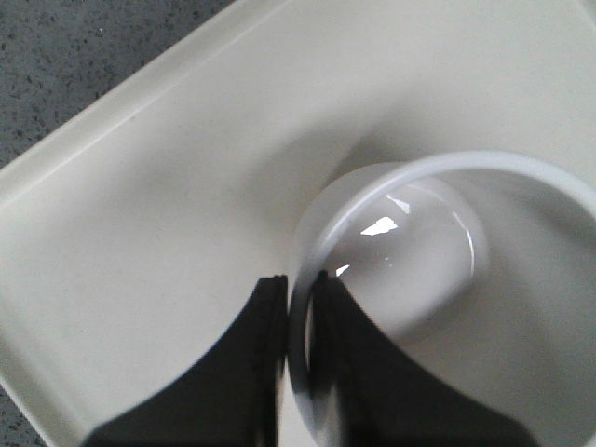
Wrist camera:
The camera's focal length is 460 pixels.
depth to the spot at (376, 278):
19.0 cm
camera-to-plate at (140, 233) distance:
20.0 cm
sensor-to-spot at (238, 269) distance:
20.2 cm
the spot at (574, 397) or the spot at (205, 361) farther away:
the spot at (574, 397)
